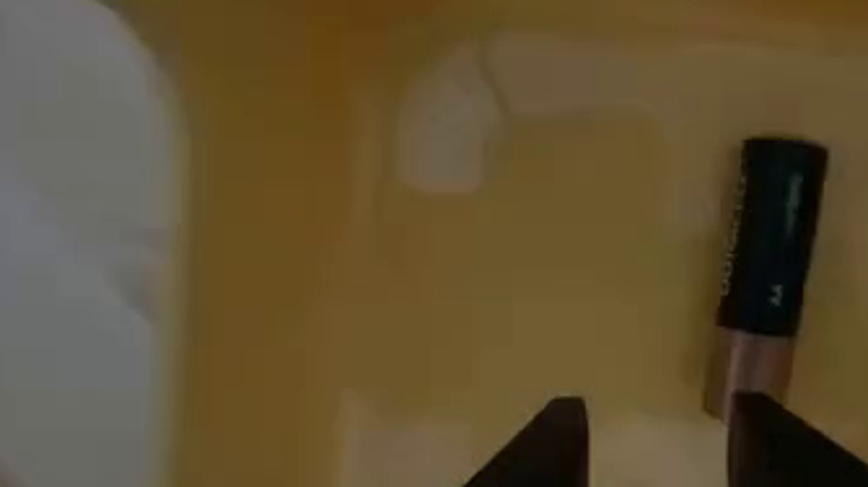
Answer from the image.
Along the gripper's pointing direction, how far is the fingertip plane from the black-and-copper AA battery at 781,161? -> 1.8 inches
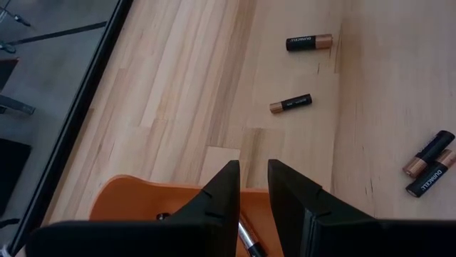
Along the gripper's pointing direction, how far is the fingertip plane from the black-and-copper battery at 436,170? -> 2.2 inches
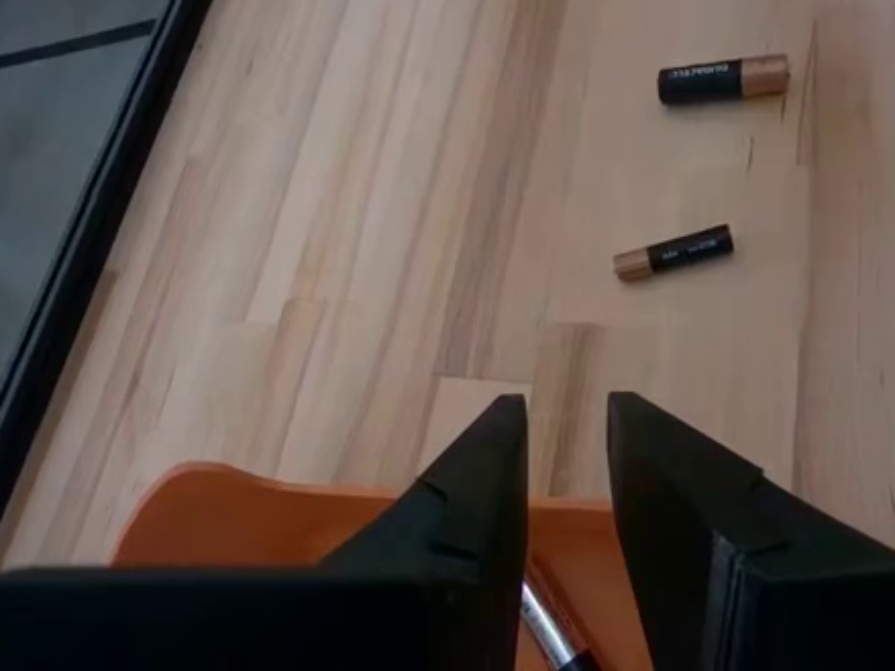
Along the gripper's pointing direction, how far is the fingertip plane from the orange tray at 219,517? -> 3.3 inches
